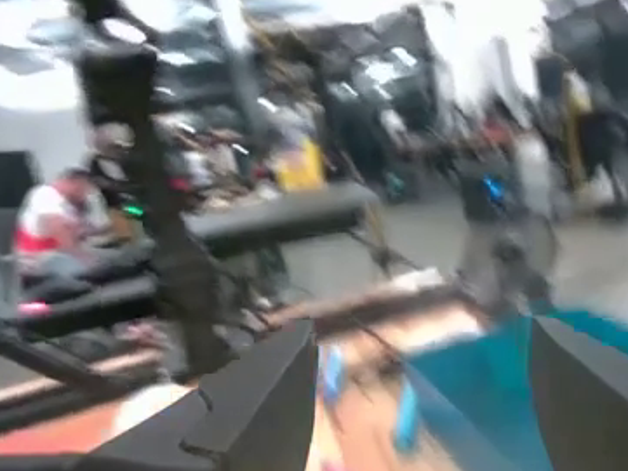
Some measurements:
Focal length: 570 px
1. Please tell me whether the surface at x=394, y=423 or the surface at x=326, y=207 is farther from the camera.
The surface at x=326, y=207.
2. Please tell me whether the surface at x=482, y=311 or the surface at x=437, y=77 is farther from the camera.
The surface at x=437, y=77.
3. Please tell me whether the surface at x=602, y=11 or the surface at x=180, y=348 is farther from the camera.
The surface at x=602, y=11.
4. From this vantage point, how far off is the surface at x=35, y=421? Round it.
0.73m.
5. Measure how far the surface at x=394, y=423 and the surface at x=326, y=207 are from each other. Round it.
0.61m.
